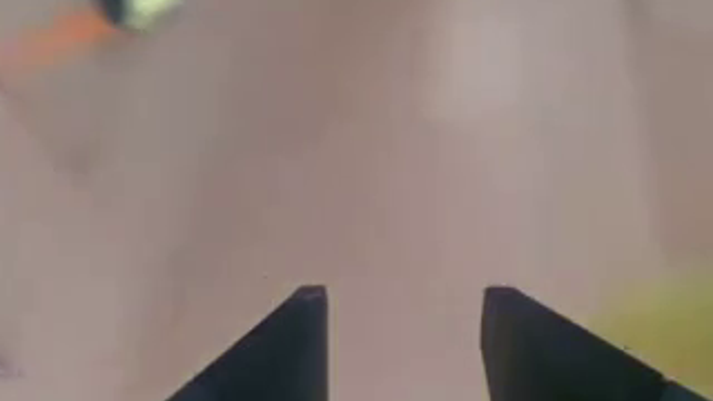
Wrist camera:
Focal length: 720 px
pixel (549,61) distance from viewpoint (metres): 0.339
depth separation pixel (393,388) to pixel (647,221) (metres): 0.044
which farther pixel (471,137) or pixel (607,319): pixel (471,137)
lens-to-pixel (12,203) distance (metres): 0.285
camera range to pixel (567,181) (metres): 0.294
